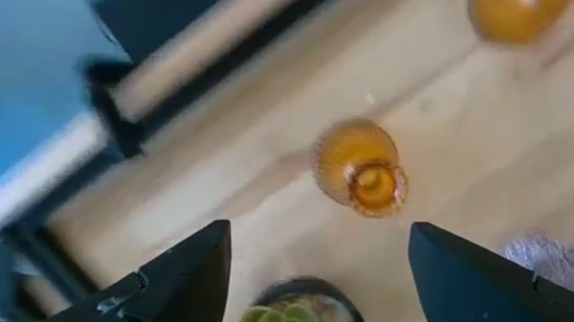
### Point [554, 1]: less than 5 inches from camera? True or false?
false

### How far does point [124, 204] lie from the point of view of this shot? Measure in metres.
around 0.344 metres

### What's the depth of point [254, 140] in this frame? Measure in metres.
around 0.335 metres

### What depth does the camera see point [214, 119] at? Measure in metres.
around 0.333 metres

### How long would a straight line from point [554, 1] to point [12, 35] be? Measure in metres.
around 1.248 metres

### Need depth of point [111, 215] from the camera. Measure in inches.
around 13.6 inches

